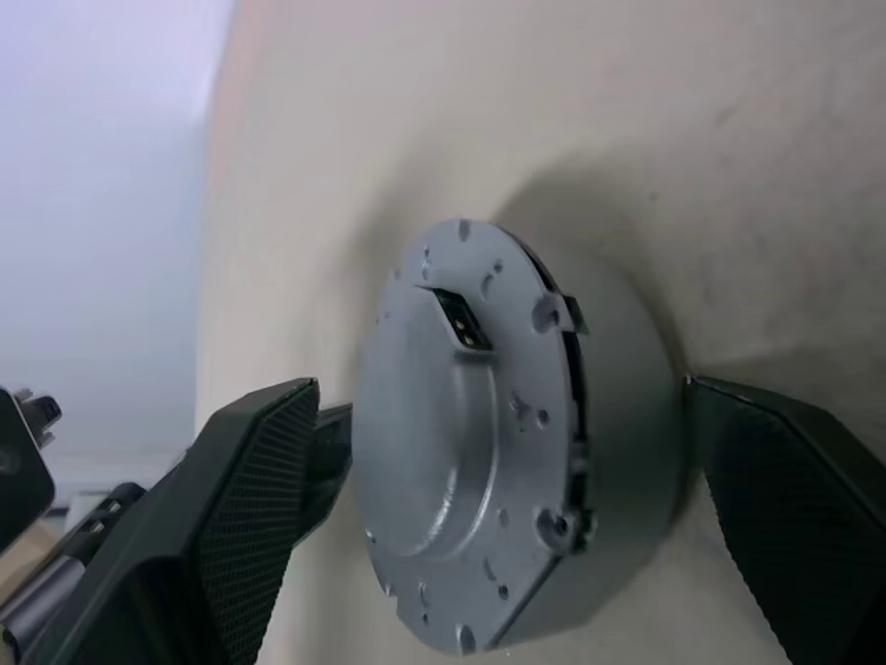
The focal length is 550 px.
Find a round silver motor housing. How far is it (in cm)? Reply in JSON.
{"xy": [518, 437], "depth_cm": 8.9}
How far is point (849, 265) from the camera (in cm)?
8.2
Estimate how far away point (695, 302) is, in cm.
10.2
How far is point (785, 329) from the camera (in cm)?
9.0
